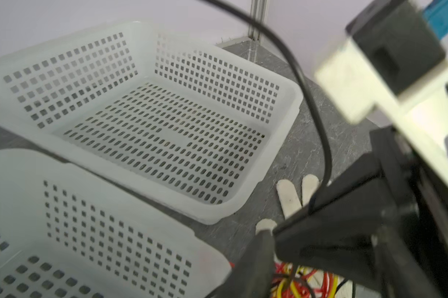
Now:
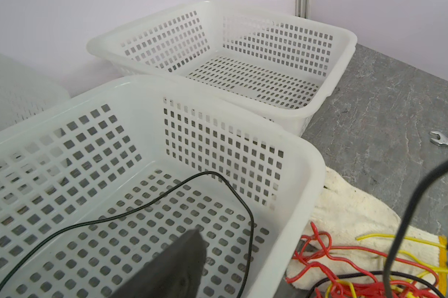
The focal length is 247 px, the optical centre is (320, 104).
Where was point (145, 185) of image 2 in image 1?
[12, 283]
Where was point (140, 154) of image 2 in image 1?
[7, 241]
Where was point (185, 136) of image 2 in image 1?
[73, 224]
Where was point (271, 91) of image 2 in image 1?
[205, 139]
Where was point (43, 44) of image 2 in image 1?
out of view
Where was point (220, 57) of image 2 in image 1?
[150, 85]
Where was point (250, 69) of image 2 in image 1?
[184, 106]
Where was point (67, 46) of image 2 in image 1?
out of view
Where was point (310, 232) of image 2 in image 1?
out of view
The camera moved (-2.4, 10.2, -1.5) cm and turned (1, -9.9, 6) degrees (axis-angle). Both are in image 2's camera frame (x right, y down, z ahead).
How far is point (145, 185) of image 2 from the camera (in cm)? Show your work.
Same point in image 1: (12, 283)
Lens distortion: small, but non-square pixels can throw off triangulation
Depth by eye ≈ 29.7 cm
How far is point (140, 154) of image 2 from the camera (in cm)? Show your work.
Same point in image 1: (7, 241)
Lens distortion: small, but non-square pixels can throw off triangulation
Depth by eye ≈ 31.0 cm
